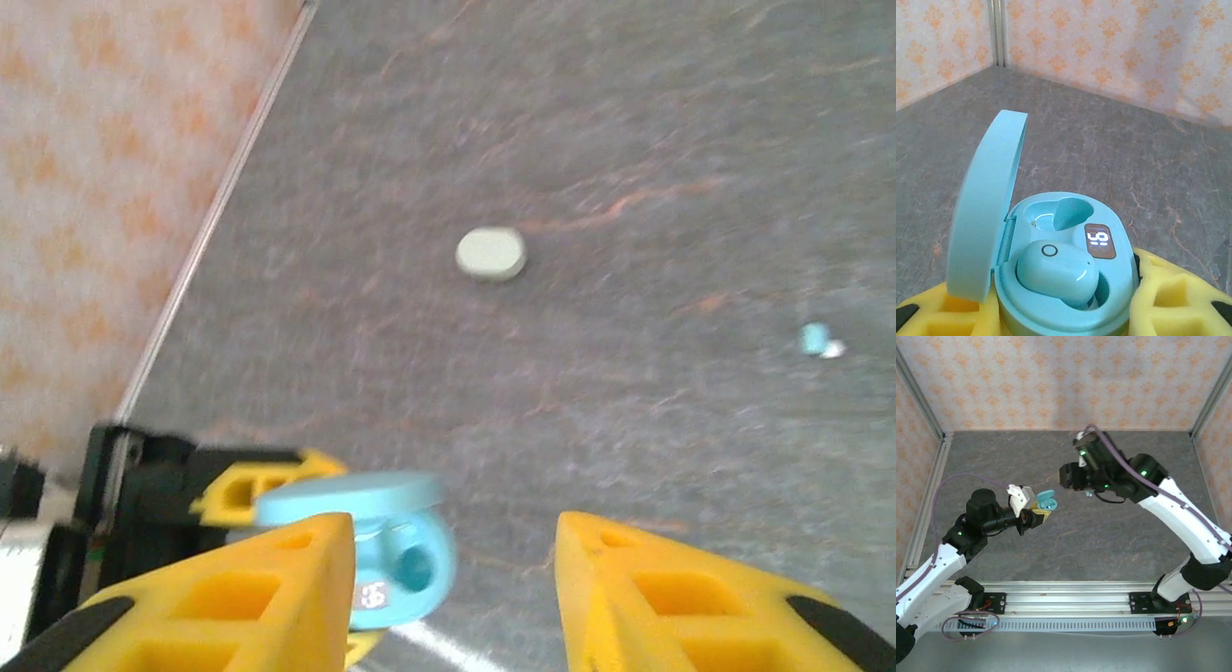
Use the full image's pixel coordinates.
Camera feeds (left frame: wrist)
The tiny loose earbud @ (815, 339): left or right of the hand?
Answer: right
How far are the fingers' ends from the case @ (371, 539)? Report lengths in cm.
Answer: 10.4 centimetres
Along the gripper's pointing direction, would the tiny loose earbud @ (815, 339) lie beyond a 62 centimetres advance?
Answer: no
